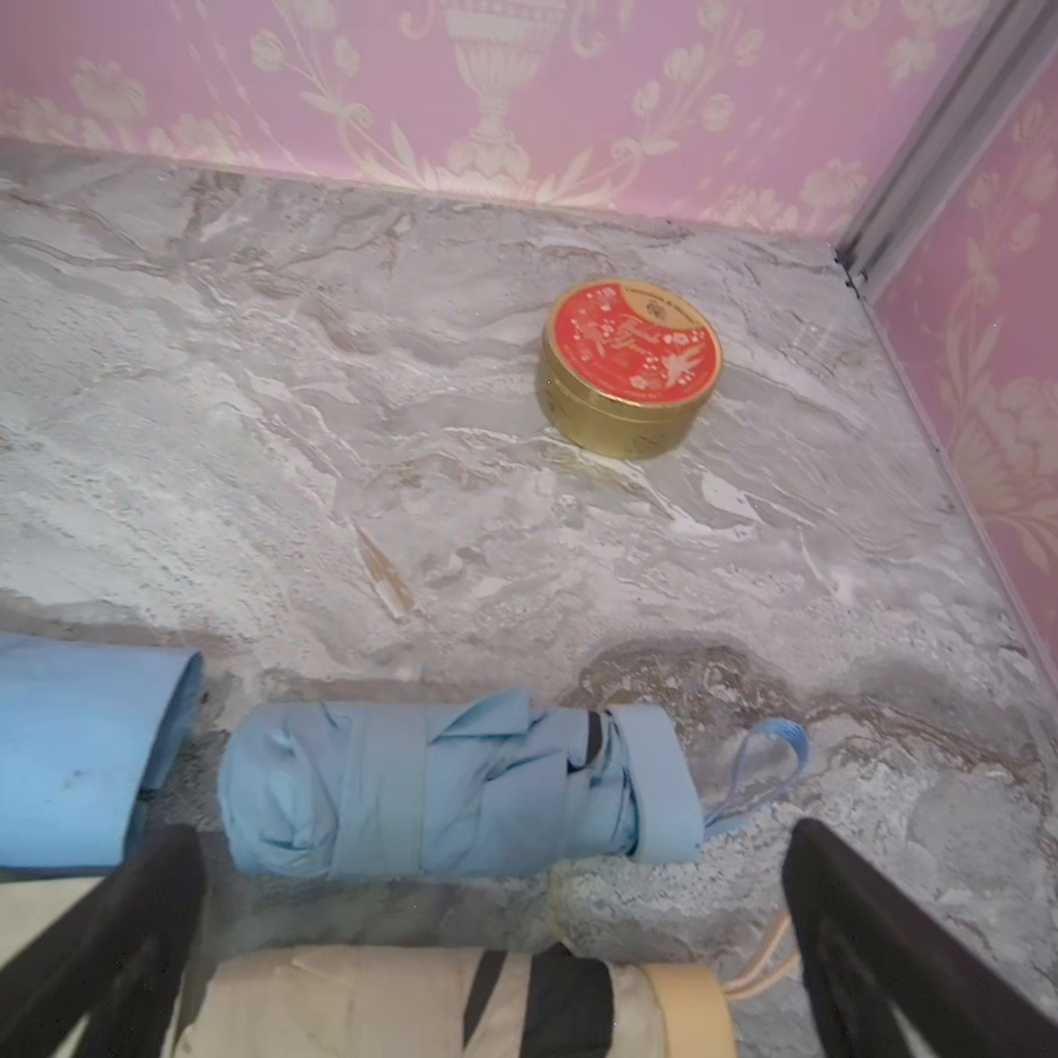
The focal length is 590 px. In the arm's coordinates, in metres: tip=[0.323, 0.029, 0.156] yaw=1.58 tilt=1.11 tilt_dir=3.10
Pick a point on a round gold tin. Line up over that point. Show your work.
Round gold tin: at (629, 368)
Where the gripper would land: (439, 934)
Error right in the picture ≈ 0.085 m
Error up in the picture ≈ 0.230 m
Picture right, in the arm's axes = (cos(yaw), sin(yaw)) = (cos(1.58), sin(1.58)) = (-0.009, 1.000)
Picture up, in the arm's axes = (-sin(yaw), cos(yaw)) = (-1.000, -0.009)
Move = error right × picture right + error up × picture up = 0.085 × (-0.009, 1.000) + 0.230 × (-1.000, -0.009) = (-0.231, 0.083) m
Target = tip + move = (0.323, 0.029) + (-0.231, 0.083) = (0.092, 0.112) m
Distance to move = √((-0.231)² + 0.083²) = 0.245 m
Lined up already (within 0.02 m)? 0.245 ≥ 0.02, so no
